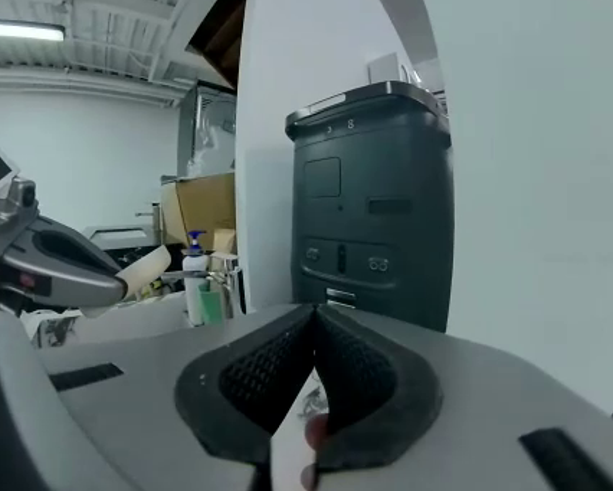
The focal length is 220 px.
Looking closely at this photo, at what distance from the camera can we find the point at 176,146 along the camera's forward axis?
293.0 centimetres

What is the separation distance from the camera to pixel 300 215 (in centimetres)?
76.2

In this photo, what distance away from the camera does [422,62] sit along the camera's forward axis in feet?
11.66

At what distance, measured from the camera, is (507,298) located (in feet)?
0.51

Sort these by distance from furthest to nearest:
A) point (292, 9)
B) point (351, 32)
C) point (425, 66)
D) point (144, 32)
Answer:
point (425, 66)
point (144, 32)
point (351, 32)
point (292, 9)

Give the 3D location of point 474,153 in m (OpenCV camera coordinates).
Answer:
(0.149, -0.075, 0.150)

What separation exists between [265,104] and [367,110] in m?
0.54

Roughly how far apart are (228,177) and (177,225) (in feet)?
1.02

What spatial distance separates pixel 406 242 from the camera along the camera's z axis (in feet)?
1.76

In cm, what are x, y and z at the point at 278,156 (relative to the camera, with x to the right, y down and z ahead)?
(-13.0, -39.9, 92.0)

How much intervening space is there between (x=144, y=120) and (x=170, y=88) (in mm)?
662

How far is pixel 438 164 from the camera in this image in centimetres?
49.5

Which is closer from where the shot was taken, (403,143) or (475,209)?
(475,209)

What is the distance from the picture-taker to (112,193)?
2439 millimetres

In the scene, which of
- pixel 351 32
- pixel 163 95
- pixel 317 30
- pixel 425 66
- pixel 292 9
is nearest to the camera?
pixel 292 9

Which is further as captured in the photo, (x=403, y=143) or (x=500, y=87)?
(x=403, y=143)

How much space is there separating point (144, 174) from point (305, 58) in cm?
299.2

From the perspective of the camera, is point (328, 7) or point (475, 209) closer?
point (475, 209)

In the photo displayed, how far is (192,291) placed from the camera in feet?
1.42

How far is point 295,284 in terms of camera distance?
0.83 metres

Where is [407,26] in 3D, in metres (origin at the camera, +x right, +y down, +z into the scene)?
(2.029, -4.216, 2.680)

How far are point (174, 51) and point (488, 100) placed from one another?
112.45 inches

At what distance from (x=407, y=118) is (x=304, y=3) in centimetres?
121.4
